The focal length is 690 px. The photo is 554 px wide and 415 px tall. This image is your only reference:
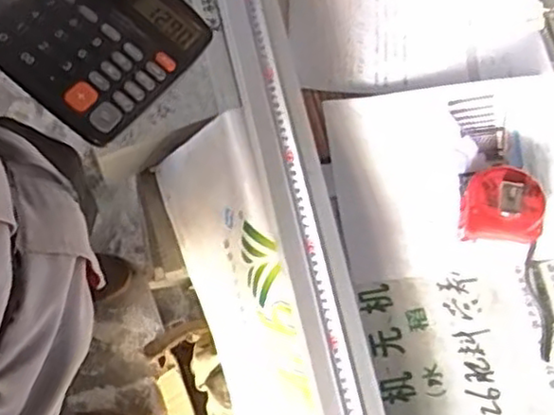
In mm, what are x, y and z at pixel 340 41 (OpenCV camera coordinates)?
(73, -196, 836)

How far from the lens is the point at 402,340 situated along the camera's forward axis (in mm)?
744

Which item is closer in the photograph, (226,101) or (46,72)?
(46,72)

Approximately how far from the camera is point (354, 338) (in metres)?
0.689

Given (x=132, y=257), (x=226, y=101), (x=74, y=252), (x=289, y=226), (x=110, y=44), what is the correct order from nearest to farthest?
(x=74, y=252) → (x=110, y=44) → (x=289, y=226) → (x=226, y=101) → (x=132, y=257)

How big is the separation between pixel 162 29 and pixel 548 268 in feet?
1.653

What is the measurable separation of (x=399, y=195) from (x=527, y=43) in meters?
0.254

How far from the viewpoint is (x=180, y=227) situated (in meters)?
0.884

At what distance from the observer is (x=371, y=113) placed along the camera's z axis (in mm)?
798

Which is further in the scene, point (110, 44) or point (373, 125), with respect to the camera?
point (373, 125)

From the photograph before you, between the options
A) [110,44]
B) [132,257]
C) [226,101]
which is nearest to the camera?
[110,44]

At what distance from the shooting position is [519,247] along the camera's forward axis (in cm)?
77.4

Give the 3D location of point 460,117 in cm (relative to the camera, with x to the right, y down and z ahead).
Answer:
(20.3, -10.0, 80.6)

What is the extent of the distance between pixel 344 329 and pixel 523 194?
0.797 ft

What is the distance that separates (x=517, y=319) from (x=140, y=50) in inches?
19.68

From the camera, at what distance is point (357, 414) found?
26.39 inches

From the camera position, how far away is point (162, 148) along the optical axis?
90.5cm

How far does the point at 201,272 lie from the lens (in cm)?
87.4

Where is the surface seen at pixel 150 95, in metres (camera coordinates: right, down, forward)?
(-0.092, -0.081, 0.496)

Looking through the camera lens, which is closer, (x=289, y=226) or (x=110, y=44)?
(x=110, y=44)

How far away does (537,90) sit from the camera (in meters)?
0.794

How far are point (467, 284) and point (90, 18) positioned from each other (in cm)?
48.9

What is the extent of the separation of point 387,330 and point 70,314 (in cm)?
39.3
